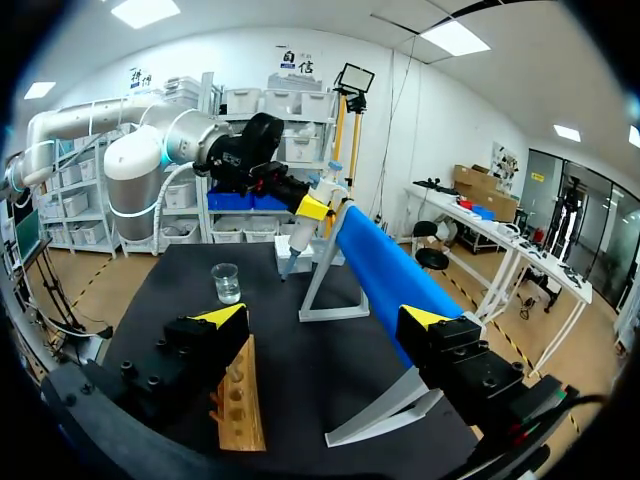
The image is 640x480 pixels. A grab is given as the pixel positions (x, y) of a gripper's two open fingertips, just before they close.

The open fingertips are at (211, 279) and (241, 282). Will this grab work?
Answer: Yes

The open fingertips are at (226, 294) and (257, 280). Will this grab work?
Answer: No

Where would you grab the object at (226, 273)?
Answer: [[209, 283], [243, 277]]

